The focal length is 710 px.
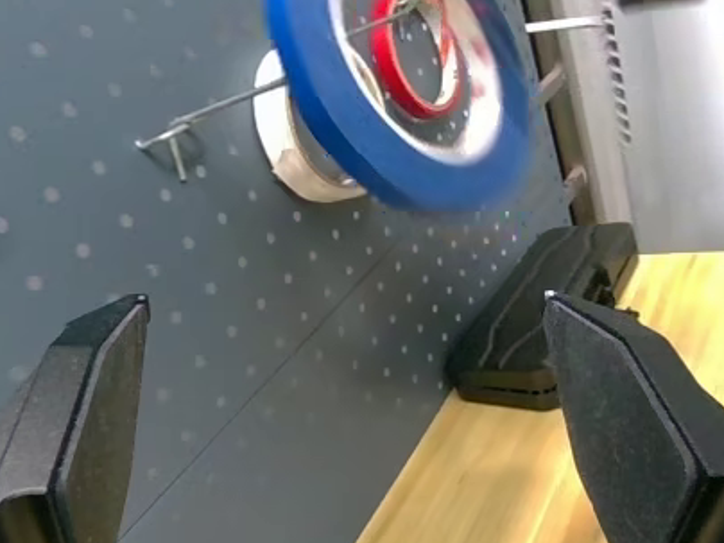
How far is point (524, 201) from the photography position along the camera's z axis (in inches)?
25.24

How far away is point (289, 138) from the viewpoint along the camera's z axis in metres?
0.353

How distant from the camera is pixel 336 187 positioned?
0.384m

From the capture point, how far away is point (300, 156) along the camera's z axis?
0.356 meters
